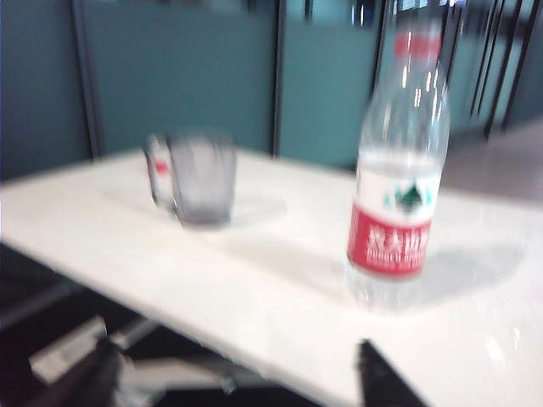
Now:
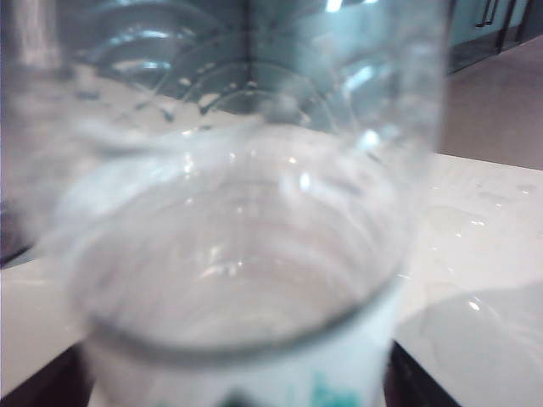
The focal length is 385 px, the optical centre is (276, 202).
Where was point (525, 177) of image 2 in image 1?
[493, 205]
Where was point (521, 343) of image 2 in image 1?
[487, 263]
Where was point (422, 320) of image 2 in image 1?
[439, 254]
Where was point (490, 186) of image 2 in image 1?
[472, 208]
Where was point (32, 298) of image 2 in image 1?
[243, 240]
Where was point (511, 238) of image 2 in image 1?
[483, 229]
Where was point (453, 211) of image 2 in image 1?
[451, 217]
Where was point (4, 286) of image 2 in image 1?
[225, 235]
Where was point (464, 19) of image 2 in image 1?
[453, 109]
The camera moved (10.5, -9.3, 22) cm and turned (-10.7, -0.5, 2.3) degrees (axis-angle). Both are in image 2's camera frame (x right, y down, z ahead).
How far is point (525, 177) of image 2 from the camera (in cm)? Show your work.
In image 1: (493, 205)
Lens distortion: small
With the camera's turn undone = (493, 205) rotated by (10.7, 0.5, -2.3) degrees = (500, 123)
Parallax in y = 123 - 177 = -54 px
Pixels from centre = 123 - 202 = -79 px
Depth = (focal length * move down - pixels from centre * move ahead) / parallax = (385 * (-9.3) - (-79) * 22) / (-54) = (-3580.5 - (-1738)) / (-54) = -1842.5 / (-54) = 34.1 cm
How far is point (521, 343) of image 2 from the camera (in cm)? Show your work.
In image 1: (487, 263)
Lens distortion: small
With the camera's turn undone = (487, 263) rotated by (10.7, 0.5, -2.3) degrees = (490, 182)
Parallax in y = 182 - 343 = -161 px
Pixels from centre = 182 - 202 = -20 px
Depth = (focal length * move down - pixels from centre * move ahead) / parallax = (385 * (-9.3) - (-20) * 22) / (-161) = (-3580.5 - (-440)) / (-161) = -3140.5 / (-161) = 19.5 cm
